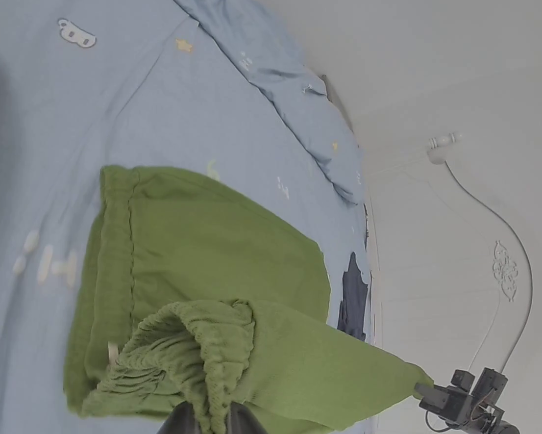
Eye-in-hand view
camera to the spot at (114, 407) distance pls Approximately 0.123m.
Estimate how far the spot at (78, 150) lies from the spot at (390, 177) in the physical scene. Roughly 1.354m in a straight line.
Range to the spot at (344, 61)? 1.465m.
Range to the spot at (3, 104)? Maybe 0.128m.
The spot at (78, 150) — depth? About 0.178m.
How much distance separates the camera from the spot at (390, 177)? Approximately 1.287m.
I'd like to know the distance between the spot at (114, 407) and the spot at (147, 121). Straight line: 0.281m.
